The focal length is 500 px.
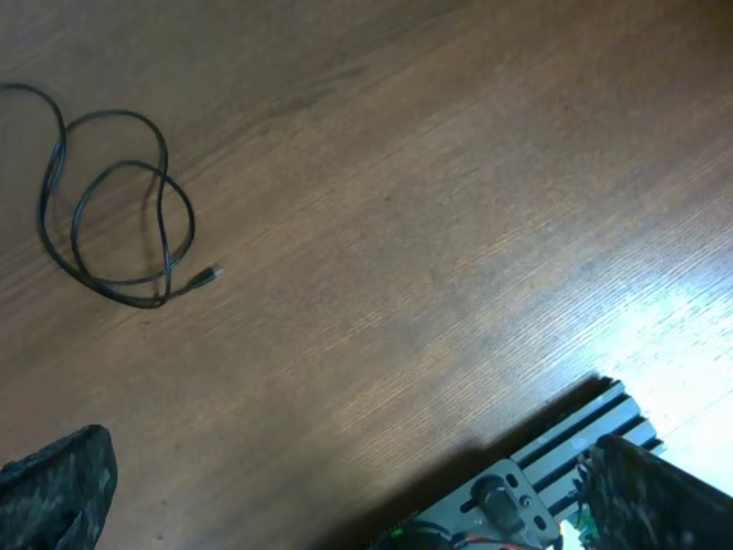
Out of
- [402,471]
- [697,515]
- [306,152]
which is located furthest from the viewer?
[306,152]

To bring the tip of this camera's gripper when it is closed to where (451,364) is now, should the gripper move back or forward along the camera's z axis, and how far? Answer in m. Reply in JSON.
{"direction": "forward", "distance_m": 0.301}

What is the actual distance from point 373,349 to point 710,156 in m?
0.32

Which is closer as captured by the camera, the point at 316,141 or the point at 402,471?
the point at 402,471

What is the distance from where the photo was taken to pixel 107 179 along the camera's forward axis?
417 mm

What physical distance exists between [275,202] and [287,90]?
0.10 m

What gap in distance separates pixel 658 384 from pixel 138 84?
1.633ft

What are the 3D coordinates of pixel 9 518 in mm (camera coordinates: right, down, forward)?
(-48, 33, 65)

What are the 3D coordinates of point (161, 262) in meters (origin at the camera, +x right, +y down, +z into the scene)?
(-0.171, -0.011, 0.409)

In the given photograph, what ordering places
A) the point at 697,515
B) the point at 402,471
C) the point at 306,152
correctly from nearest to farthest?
the point at 697,515 < the point at 402,471 < the point at 306,152

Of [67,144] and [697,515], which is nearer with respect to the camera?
[697,515]

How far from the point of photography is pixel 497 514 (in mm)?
355

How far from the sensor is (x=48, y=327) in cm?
40.6

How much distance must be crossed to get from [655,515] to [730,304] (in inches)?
15.86

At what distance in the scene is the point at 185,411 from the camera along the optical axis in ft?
1.30

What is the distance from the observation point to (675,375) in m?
0.39

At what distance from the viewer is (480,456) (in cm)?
38.9

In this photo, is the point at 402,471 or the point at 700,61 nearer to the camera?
the point at 402,471

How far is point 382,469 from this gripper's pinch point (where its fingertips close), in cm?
31.8

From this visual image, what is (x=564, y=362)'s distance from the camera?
39.4 centimetres

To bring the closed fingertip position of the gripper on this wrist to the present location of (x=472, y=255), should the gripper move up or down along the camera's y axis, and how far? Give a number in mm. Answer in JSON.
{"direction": "up", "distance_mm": 50}

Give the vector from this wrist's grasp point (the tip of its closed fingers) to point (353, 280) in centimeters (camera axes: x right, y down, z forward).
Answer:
(-0.9, -3.0, 31.0)

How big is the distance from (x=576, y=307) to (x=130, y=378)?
0.36 metres

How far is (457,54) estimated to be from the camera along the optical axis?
422 millimetres

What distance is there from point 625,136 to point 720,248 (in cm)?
11.7

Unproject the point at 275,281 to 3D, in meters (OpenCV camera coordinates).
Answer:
(-0.075, 0.006, 0.406)

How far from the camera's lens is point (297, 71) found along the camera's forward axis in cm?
42.3
